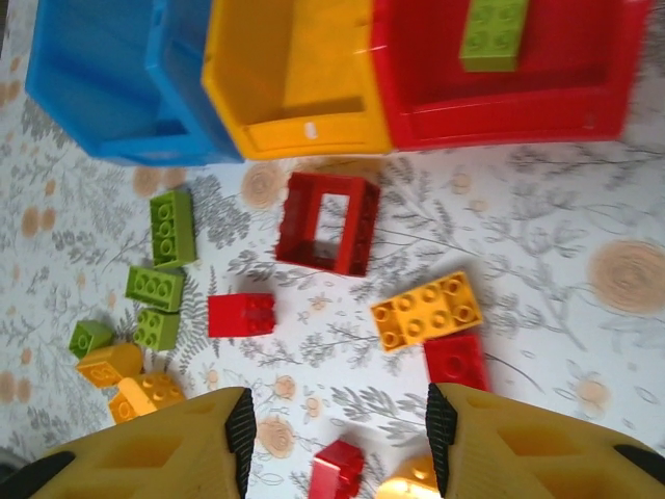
Query: Looking at this photo, what's the depth of the small red brick at (338,470) in meters?
Result: 0.248 metres.
Query: Looking at this photo, what's the depth of the red container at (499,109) in meters?
Result: 0.214 metres.
Query: Looking at this photo, what's the depth of the green brick at (494,33) in meters?
Result: 0.239 metres.
Query: Looking at this photo, what's the depth of the orange plate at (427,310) in meters?
Result: 0.244 metres.
